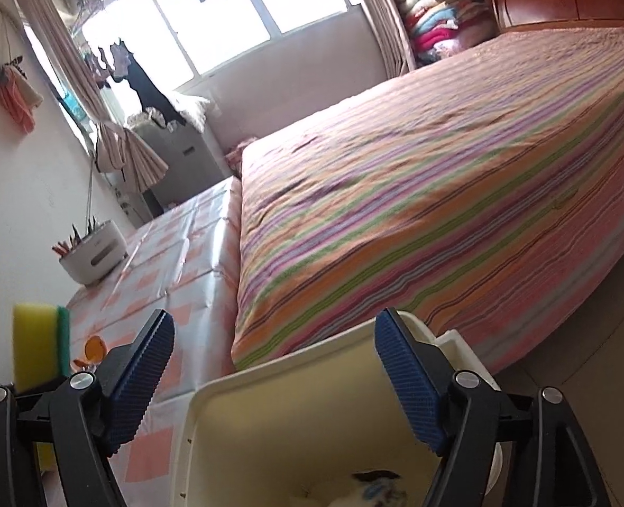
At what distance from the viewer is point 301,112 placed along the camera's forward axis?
2595 mm

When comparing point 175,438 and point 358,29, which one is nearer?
point 175,438

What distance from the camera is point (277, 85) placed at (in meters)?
2.466

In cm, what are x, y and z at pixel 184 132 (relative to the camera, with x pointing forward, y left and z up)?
(195.2, 84.4, 80.7)

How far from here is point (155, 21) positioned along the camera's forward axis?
199.0 cm

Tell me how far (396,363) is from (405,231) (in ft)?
0.925

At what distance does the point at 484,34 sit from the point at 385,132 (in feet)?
6.574

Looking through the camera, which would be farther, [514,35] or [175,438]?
[514,35]

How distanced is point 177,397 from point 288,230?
0.285 metres

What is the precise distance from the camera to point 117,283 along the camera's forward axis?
0.673 meters

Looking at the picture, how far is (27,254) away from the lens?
0.813m

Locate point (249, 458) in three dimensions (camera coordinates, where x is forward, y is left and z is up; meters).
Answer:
(0.265, 0.054, -0.200)

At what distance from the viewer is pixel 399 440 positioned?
0.295 metres

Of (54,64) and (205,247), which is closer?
(205,247)

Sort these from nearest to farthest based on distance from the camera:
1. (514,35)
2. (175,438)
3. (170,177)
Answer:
(175,438)
(514,35)
(170,177)

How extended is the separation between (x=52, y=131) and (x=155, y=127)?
75.2cm

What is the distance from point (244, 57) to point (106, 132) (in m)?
1.407

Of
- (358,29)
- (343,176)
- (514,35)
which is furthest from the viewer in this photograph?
(358,29)

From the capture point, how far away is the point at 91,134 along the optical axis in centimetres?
147.8

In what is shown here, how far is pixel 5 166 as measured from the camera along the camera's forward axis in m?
0.788

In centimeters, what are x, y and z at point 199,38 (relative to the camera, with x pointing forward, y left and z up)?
(217.2, 90.3, 179.9)

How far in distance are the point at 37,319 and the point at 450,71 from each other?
145.6cm

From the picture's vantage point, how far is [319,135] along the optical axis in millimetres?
958
